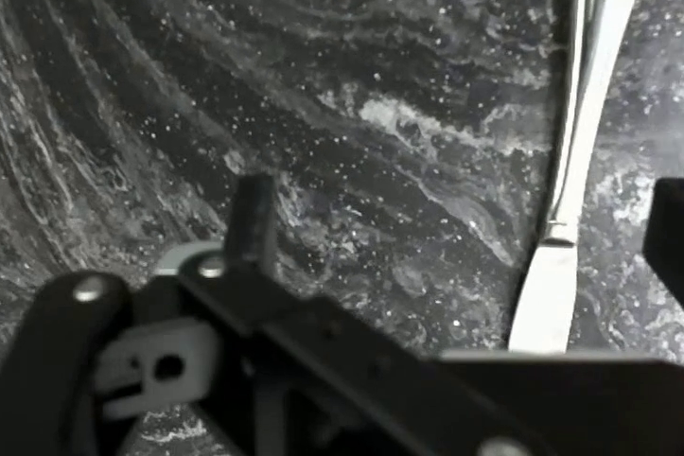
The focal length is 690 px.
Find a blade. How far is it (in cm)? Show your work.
Pixel: (542, 318)
Edge pixels: (520, 294), (575, 304)
Size in pixels = sqrt((575 - 520)^2 + (304 - 294)^2) = 56 px
Physical size: about 2.0 cm
Depth = focal length * physical size / size in pixels = 690 * 2.0 / 56 = 24.6 cm
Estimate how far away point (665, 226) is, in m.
0.153
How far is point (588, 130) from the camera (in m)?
0.234
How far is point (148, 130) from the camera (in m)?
0.265
